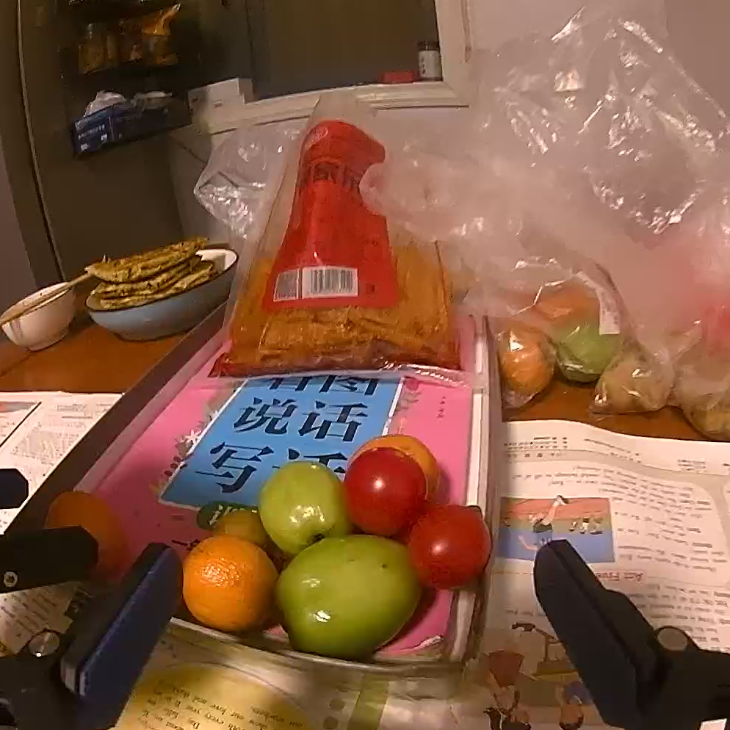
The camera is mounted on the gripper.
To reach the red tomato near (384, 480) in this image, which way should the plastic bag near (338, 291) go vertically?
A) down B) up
A
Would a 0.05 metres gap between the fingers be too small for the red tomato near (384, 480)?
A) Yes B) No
B
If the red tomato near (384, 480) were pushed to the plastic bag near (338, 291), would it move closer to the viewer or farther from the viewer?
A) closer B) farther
B
